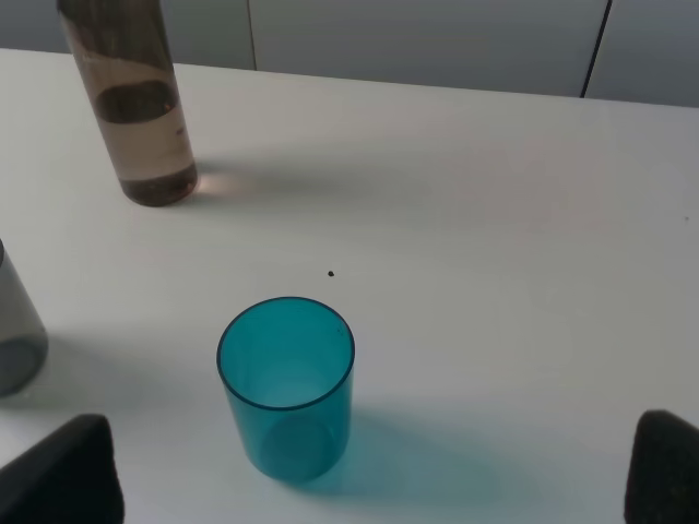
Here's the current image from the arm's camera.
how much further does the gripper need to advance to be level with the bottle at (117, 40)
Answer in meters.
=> Looks like 0.370m.
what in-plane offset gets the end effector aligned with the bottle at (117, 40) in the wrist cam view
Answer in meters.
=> 0.146m to the left and 0.038m up to line up with the bottle at (117, 40).
